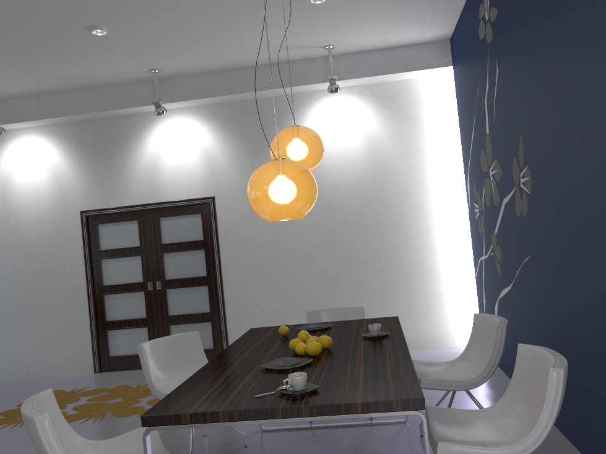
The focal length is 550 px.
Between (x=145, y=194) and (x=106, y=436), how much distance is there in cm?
326

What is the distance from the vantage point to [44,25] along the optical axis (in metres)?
4.79

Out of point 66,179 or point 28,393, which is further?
point 66,179

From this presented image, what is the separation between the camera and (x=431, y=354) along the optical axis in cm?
613

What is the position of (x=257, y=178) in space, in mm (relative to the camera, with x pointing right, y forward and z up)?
(-221, 2649, 234)

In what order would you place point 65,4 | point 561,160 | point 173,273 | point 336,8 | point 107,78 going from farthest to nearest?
point 173,273, point 107,78, point 336,8, point 65,4, point 561,160

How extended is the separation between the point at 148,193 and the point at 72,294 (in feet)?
5.31

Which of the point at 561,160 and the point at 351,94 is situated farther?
the point at 351,94

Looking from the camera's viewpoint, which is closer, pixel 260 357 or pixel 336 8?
pixel 260 357

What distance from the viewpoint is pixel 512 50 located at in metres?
3.78

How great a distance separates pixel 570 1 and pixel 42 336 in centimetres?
684

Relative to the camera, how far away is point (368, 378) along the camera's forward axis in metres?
2.42

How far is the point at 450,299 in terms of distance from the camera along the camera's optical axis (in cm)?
642

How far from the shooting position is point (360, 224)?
6.56m

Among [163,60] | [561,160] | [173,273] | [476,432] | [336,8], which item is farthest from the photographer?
[173,273]

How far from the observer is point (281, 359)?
2.93 metres

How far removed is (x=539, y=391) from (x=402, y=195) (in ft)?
13.7

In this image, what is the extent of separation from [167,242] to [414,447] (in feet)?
14.1

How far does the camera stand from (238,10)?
4870 millimetres

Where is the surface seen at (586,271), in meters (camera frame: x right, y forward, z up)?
(1.49, 2.87, -0.23)

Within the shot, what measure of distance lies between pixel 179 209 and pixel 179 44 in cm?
212

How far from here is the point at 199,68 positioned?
20.7ft

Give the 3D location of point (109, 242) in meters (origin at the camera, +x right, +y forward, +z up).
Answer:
(-2.46, 6.98, -0.19)
